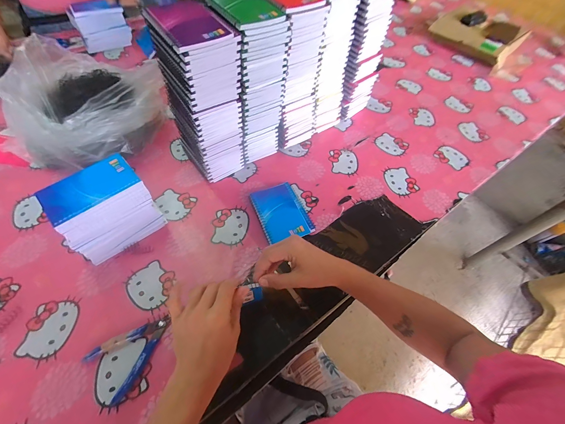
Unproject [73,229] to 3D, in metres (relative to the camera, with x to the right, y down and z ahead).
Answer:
(-0.308, 0.026, 0.381)

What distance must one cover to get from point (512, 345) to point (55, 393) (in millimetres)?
1666

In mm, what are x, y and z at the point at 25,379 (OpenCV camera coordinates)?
(-363, 237, 364)

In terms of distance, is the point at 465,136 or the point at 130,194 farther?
the point at 465,136

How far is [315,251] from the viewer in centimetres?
37.3

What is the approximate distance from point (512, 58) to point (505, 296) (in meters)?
1.257

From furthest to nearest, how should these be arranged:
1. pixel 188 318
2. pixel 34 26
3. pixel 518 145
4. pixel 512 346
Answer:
pixel 512 346
pixel 34 26
pixel 518 145
pixel 188 318

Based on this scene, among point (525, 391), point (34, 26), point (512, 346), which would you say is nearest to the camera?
point (525, 391)

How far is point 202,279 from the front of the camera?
461 millimetres

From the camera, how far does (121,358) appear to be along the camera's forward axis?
1.263 ft

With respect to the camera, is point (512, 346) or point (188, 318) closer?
point (188, 318)

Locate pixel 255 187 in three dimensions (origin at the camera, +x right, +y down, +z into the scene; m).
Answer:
(-0.060, -0.054, 0.575)

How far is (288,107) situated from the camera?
1.825 feet

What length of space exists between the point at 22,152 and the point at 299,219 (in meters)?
0.641

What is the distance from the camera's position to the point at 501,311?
145.6 cm

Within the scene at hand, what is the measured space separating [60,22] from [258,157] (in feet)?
3.052

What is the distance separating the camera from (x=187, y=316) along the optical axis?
0.319 meters

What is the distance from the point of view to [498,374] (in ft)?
0.811

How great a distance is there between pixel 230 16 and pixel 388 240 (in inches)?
18.77

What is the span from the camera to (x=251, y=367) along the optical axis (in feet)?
1.233

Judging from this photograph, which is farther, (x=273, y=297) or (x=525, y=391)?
(x=273, y=297)

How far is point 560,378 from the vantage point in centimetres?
22.4

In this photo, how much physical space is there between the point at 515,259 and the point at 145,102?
5.990 feet
